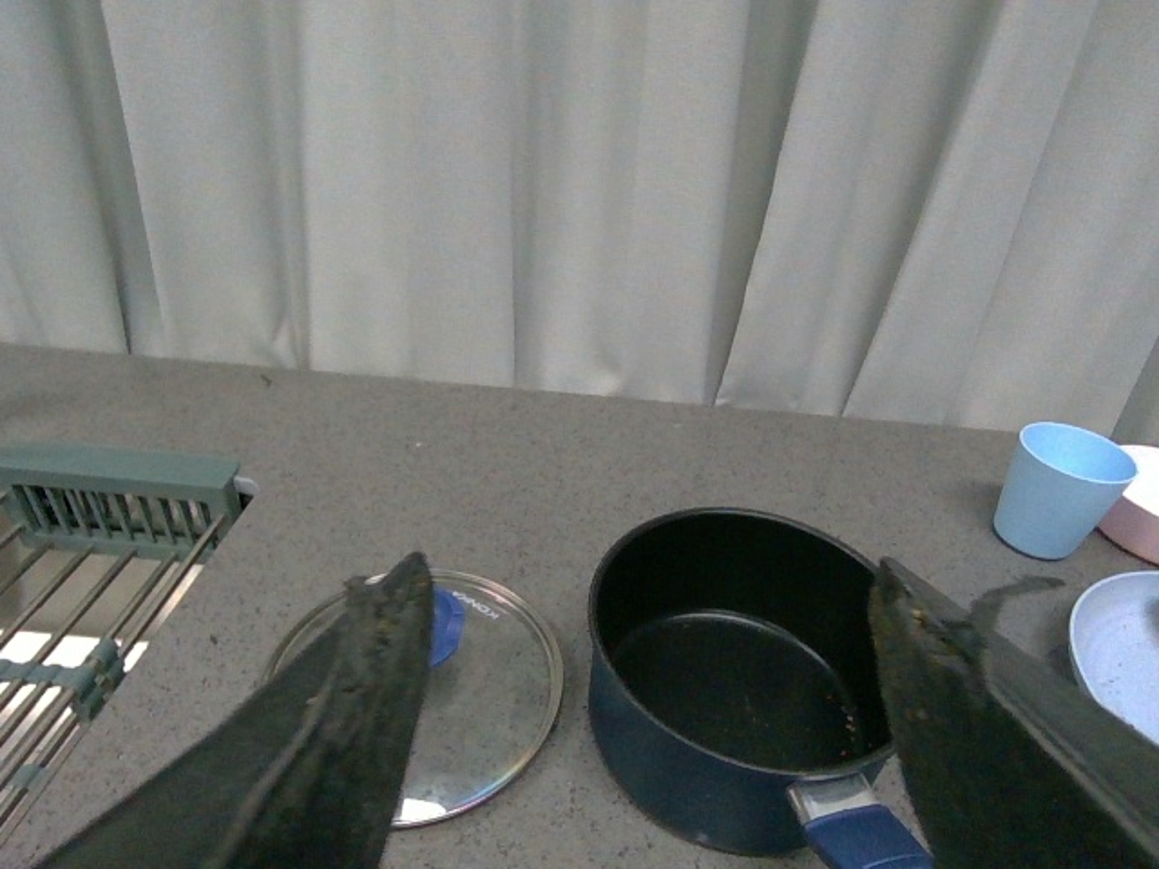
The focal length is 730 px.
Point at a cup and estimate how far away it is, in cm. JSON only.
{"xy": [1069, 475], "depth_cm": 49.8}
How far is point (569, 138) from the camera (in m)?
0.590
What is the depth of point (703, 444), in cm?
65.2
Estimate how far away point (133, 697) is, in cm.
40.2
